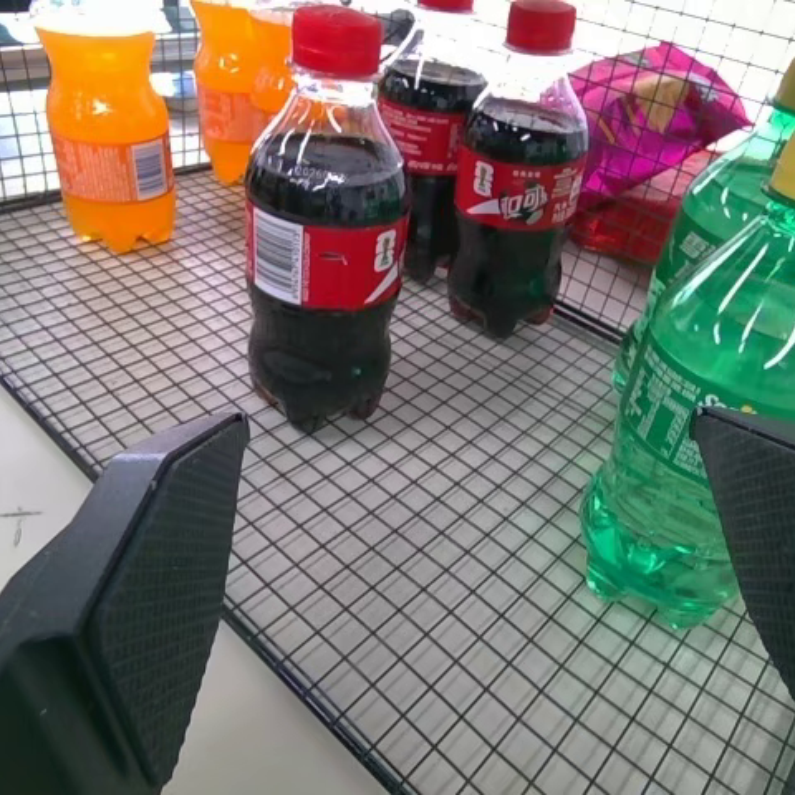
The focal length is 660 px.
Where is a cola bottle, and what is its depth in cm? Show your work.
Position in the image: (323, 181)
Opposite edges: (249, 219), (407, 217)
Apparent span = sqrt((407 - 249)**2 + (219 - 217)**2) = 158 px
True span ~ 5.8 cm
Depth = focal length * true span / apparent span = 660 * 5.8 / 158 = 24.2 cm
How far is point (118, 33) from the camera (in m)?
0.323
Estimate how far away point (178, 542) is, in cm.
7.4
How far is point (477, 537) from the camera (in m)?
0.256
